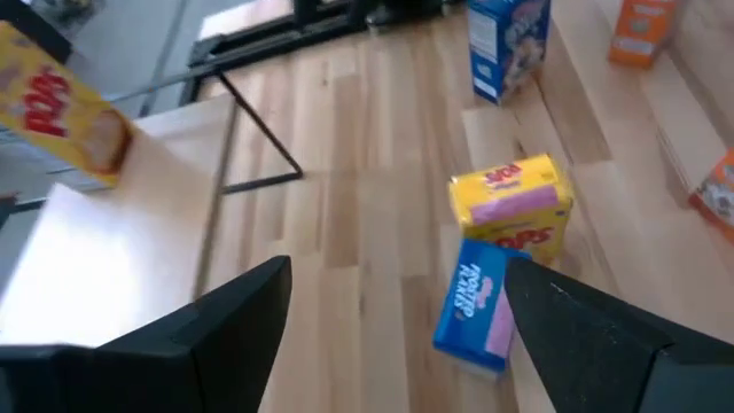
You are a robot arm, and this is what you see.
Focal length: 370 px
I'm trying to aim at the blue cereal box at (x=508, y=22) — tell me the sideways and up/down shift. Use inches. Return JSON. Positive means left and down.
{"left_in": -4.6, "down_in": -4.0}

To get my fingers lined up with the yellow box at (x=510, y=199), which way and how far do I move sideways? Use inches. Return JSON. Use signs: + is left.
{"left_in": -3.2}

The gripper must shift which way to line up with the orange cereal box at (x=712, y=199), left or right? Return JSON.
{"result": "right"}

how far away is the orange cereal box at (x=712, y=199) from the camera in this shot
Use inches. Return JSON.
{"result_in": 11.7}

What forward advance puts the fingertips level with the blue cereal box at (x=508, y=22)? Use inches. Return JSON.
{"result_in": 11.1}

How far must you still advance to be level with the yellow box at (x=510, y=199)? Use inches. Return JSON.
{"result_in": 5.2}

